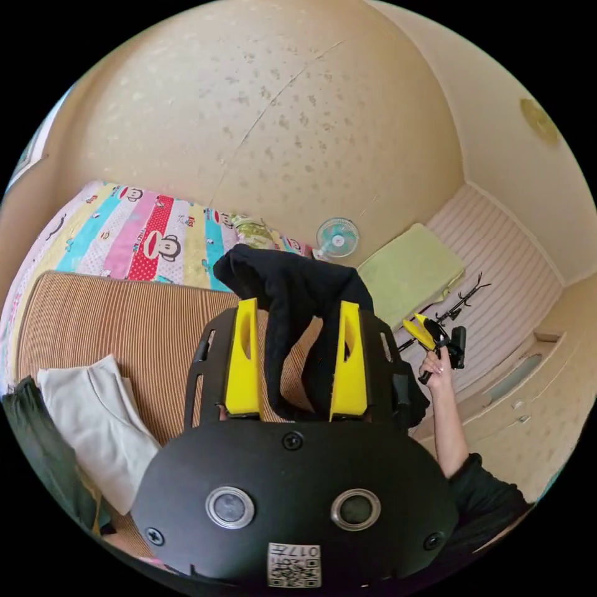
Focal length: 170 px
In this photo, does the spot at [161, 333] lie less than 20 centimeters from the point the shot was taken from? Answer yes or no.
no
I want to know how far the spot at [402, 209] is from the spot at [451, 301]. (in centimeters) Answer in a sentence.
The spot at [402, 209] and the spot at [451, 301] sit about 122 centimeters from each other.
Is the spot at [379, 304] less than 80 centimeters from the camera? Answer yes or no.
no
Measure the straight-line distance from the spot at [178, 285] to the spot at [443, 291]. (in centimeters) Answer in a sentence.
The distance separating the spot at [178, 285] and the spot at [443, 291] is roughly 233 centimeters.
Which sits in front relative to the camera, the spot at [402, 209] or the spot at [178, 285]? Answer in a sentence.
From the camera's viewpoint, the closer of the spot at [402, 209] and the spot at [178, 285] is the spot at [178, 285].
What is the depth value of the spot at [443, 291] in centimeters? Answer in a sentence.
The camera sees the spot at [443, 291] at a depth of 162 centimeters.
Need depth of the spot at [451, 301] from the camera. (in centimeters) Answer in a sentence.
The spot at [451, 301] sits 164 centimeters from the camera.
What's the z-distance of the spot at [398, 278] from the camera in centimeters? Answer in a sentence.
Relative to the camera, the spot at [398, 278] sits at a depth of 183 centimeters.
